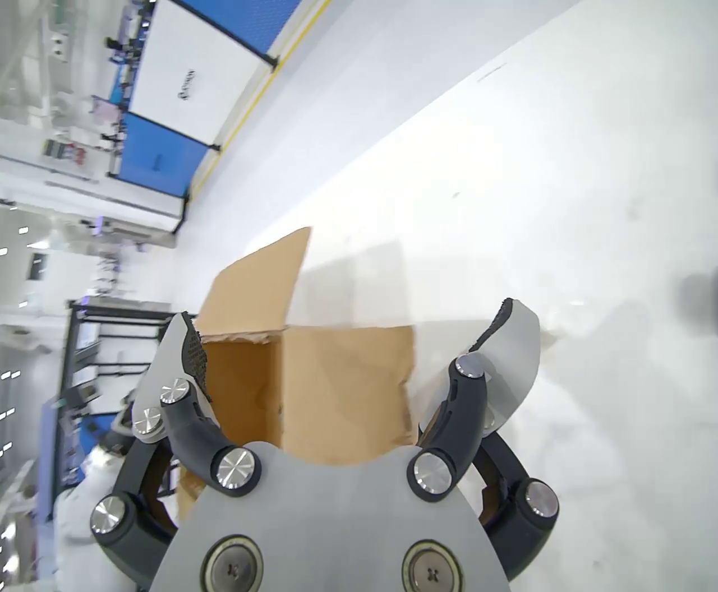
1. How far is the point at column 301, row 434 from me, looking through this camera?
0.229 m
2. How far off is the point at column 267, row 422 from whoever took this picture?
0.456 m
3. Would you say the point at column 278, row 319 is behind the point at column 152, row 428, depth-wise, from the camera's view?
Yes
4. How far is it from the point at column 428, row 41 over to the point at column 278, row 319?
1.628 m
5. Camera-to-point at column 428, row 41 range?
1.211 m
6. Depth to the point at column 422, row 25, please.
1.244 m
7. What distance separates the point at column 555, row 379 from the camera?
0.222 m
